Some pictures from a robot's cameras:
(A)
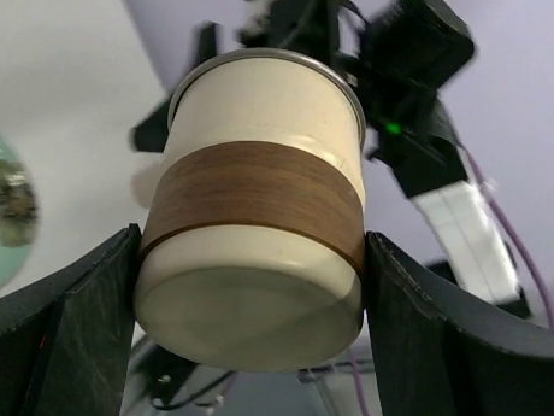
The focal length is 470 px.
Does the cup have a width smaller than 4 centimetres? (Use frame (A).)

no

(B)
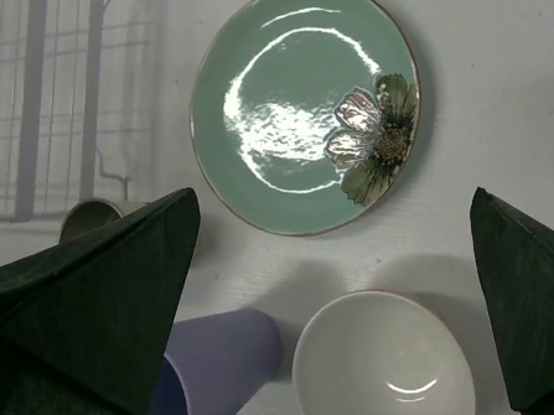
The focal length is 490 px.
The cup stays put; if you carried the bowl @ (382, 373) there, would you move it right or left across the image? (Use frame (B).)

left

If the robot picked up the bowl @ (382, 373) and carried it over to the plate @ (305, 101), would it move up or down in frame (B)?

up

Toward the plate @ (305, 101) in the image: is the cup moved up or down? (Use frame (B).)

up

